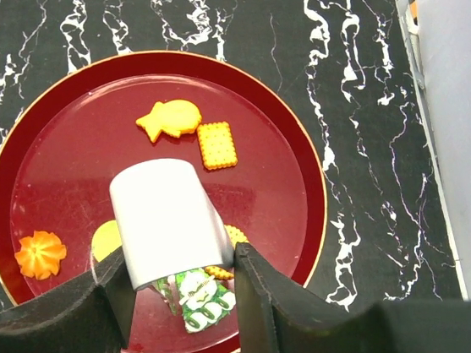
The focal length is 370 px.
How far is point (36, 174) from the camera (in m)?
0.351
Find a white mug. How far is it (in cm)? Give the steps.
Position in the image: (172, 231)
Edge pixels: (155, 160), (183, 270)
Apparent size = √((183 - 155)² + (270 - 160)²) = 114 px
Real size ≈ 3.9 cm
Depth = focal length · real size / apparent size = 370 · 3.9 / 114 = 12.7 cm
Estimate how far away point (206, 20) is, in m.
0.420
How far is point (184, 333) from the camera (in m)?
0.315
